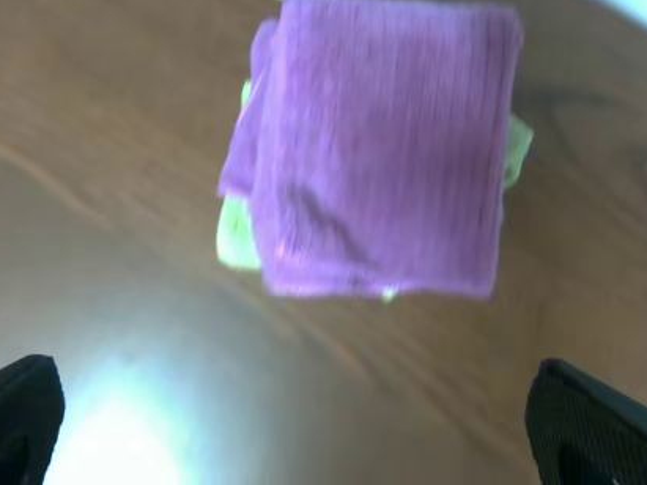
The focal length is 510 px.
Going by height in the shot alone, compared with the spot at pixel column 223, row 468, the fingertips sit higher.
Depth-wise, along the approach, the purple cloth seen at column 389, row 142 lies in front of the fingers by 0.192m.
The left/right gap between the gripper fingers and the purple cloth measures 0.054m to the right.
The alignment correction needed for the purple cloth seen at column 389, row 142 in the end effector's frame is 0.054m to the right and 0.020m down.
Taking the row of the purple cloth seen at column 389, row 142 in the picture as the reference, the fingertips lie below it.
